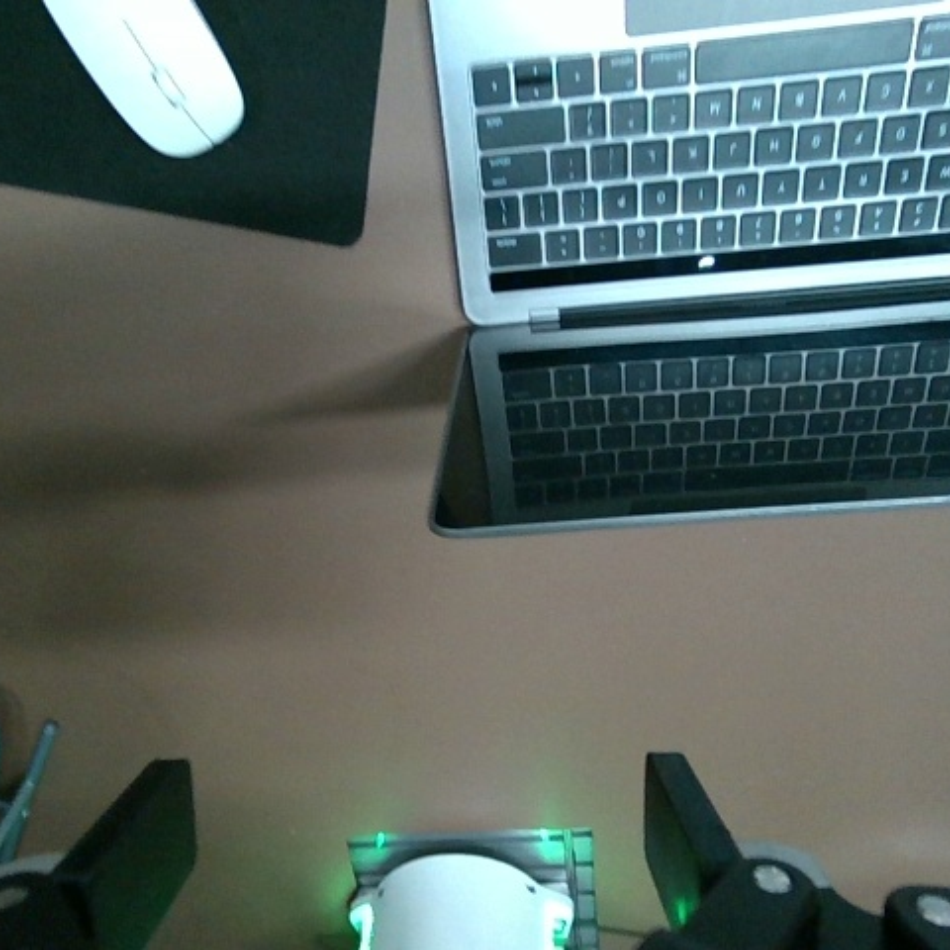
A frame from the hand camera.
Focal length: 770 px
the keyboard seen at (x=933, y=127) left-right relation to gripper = Right.
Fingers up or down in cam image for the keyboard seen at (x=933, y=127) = Up.
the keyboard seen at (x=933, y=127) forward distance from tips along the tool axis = 0.200 m.
